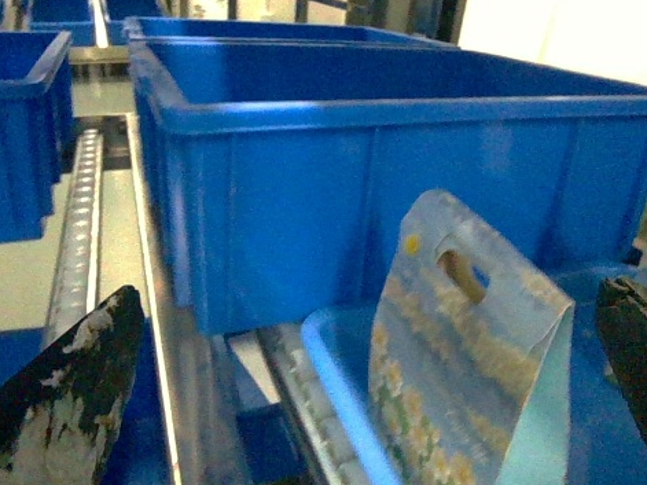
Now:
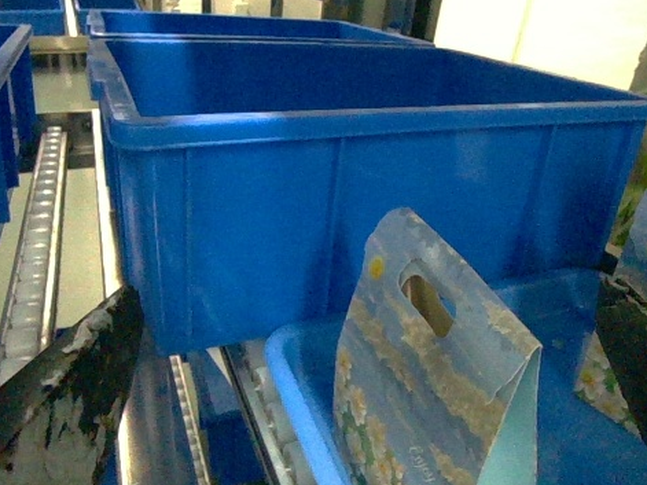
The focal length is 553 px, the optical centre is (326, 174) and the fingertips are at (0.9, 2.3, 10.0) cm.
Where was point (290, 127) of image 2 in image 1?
[327, 115]
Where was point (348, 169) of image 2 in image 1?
[381, 158]
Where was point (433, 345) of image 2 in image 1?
[468, 312]
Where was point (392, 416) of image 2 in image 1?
[428, 385]
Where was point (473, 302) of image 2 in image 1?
[506, 270]
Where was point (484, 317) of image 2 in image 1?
[517, 282]
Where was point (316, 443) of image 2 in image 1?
[353, 415]
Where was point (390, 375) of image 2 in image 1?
[426, 346]
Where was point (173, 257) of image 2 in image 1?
[217, 239]
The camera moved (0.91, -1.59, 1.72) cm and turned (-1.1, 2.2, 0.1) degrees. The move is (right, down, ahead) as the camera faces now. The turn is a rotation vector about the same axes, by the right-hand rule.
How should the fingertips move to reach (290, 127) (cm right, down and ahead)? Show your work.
Same point in image 1: (327, 115)
Lens distortion: small
Without the rotation = (327, 115) rotated by (1.1, -2.2, -0.1) degrees = (306, 104)
Shift in y = 104 - 127 = -23 px
Pixels from centre = 104 - 174 = -70 px
Depth = (focal length · move down - pixels from centre · move ahead) / shift = (553 · (-1.59) - (-70) · 1.72) / (-23) = (-879.27 - (-120.4)) / (-23) = -758.87 / (-23) = 33.0 cm
Right of the camera = (x - centre x) · depth / focal length = (290 - 326) · 33.0 / 553 = -2.1 cm
Down from the camera = (y - centre y) · depth / focal length = (127 - 174) · 33.0 / 553 = -2.8 cm
From the fingertips = (right, down, depth) - fingertips = (-2.1, -2.8, 33.0) - (0.9, 2.3, 10.0) = (-3.0, -5.1, 23.0) cm
Is that point where the fingertips would close? no
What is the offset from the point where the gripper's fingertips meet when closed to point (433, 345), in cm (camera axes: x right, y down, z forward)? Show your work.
Same point in image 1: (468, 312)
Lens distortion: small
Without the rotation = (468, 312) rotated by (1.1, -2.2, -0.1) degrees = (445, 299)
Shift in y = 299 - 345 = -46 px
Pixels from centre = 299 - 174 = 125 px
Depth = (focal length · move down - pixels from centre · move ahead) / shift = (553 · (-1.59) - 125 · 1.72) / (-46) = (-879.27 - 215) / (-46) = -1094.27 / (-46) = 23.8 cm
Right of the camera = (x - centre x) · depth / focal length = (433 - 326) · 23.8 / 553 = 4.6 cm
Down from the camera = (y - centre y) · depth / focal length = (345 - 174) · 23.8 / 553 = 7.4 cm
From the fingertips = (right, down, depth) - fingertips = (4.6, 7.4, 23.8) - (0.9, 2.3, 10.0) = (3.7, 5.1, 13.8) cm
Is that point where the fingertips would close? no
